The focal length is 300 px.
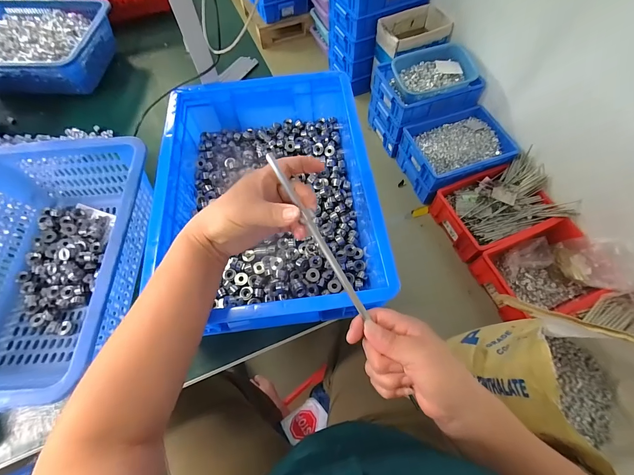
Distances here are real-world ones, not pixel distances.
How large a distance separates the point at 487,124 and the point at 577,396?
47.85 inches

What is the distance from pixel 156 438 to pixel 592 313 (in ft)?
4.591

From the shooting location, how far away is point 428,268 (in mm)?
1336

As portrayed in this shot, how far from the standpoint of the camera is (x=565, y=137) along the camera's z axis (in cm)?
120.6

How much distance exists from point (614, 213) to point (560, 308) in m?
0.407

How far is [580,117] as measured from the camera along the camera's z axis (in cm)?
113.2

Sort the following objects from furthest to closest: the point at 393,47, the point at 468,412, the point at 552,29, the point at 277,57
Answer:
1. the point at 277,57
2. the point at 393,47
3. the point at 552,29
4. the point at 468,412

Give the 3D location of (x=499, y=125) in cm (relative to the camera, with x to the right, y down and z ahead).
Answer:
(89.2, -55.1, 145.7)

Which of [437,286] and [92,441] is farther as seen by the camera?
[437,286]

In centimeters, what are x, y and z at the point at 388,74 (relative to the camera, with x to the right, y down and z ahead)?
(35.3, -80.8, 146.8)

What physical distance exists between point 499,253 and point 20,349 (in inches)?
57.79

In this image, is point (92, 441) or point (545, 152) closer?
point (92, 441)

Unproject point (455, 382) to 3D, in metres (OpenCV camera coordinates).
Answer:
(0.124, 0.129, 0.265)

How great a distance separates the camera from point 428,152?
134.8 centimetres

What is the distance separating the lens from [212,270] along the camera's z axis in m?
0.314

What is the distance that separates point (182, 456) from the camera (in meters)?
0.514

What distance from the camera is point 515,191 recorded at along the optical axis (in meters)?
1.287

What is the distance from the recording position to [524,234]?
1.239 m

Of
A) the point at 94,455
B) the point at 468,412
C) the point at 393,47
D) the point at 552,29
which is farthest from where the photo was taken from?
the point at 393,47

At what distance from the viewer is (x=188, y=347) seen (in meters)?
0.301

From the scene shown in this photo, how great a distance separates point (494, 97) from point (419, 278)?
1019 mm

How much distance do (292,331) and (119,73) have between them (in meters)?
0.754

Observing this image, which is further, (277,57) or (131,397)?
(277,57)
